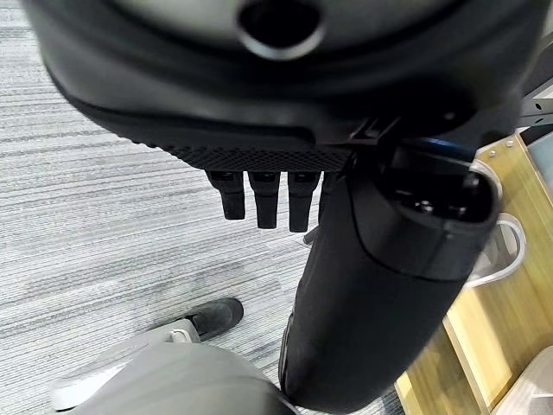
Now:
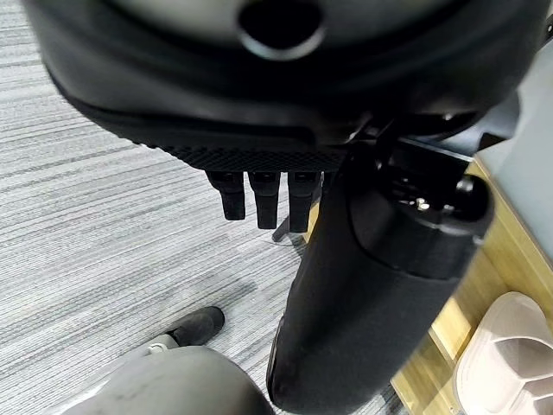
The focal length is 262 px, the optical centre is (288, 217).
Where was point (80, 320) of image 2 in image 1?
[105, 288]
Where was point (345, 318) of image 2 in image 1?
on the gripper
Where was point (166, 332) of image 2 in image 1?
[185, 316]
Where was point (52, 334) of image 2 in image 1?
[76, 297]
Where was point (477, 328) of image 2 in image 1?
[519, 378]
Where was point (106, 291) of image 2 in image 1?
[135, 264]
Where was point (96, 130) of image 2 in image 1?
hidden
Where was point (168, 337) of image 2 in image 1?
[188, 322]
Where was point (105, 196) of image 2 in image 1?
[148, 171]
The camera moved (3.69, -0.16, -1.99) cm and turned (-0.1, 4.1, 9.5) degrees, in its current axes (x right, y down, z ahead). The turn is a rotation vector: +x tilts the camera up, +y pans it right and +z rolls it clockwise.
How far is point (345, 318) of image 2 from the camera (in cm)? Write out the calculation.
Same point in image 1: it moves with the camera, so can't triangulate
Estimated depth: about 6.4 cm
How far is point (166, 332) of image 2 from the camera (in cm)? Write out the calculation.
Same point in image 1: (185, 316)
Lens distortion: small
Corrected for the turn = (185, 316) rotated by (0.1, -4.1, -9.5) degrees = (181, 336)
Disparity in x = 181 - 166 = 15 px
Pixels from centre = 181 - 288 = -107 px
Depth = (focal length * move right - pixels from centre * move ahead) / disparity = (262 * 3.69 - (-107) * (-1.99)) / 15 = (966.78 - 212.93) / 15 = 753.85 / 15 = 50.3 cm
